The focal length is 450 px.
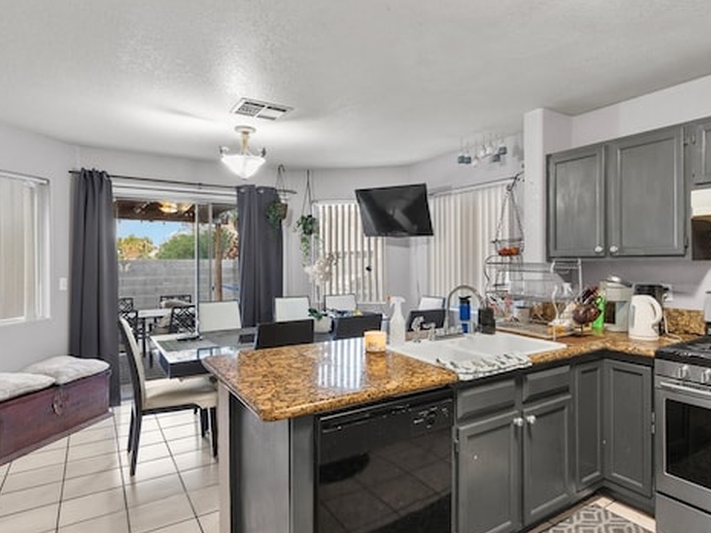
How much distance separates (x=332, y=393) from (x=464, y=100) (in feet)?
7.69

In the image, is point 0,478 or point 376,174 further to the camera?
point 376,174

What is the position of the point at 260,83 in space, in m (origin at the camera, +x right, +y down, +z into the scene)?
(-0.57, -1.14, 2.86)

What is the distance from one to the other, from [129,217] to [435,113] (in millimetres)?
3707

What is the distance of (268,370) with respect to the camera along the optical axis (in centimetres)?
195

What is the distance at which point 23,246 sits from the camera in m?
4.30

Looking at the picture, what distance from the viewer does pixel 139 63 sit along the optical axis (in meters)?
2.62

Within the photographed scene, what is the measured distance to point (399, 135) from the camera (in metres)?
4.01

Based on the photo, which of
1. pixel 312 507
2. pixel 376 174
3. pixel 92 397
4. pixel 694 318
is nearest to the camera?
pixel 312 507

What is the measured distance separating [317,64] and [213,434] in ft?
8.59

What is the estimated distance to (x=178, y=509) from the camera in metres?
2.59

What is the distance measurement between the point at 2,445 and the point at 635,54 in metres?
4.63

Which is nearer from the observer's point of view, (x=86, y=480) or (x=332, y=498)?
(x=332, y=498)

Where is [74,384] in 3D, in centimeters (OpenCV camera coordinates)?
(-224, 95, 387)

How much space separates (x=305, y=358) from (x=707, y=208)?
219 cm

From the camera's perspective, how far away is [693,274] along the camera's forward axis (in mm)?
2591

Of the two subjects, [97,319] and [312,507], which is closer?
[312,507]

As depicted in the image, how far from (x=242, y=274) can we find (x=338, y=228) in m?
1.25

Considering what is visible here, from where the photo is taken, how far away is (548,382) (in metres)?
2.10

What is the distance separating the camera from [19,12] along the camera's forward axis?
7.03ft

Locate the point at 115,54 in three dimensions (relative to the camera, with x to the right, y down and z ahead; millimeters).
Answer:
(-1258, -1128, 2515)

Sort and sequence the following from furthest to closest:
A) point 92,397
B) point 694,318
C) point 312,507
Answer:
point 92,397
point 694,318
point 312,507

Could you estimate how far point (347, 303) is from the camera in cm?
513
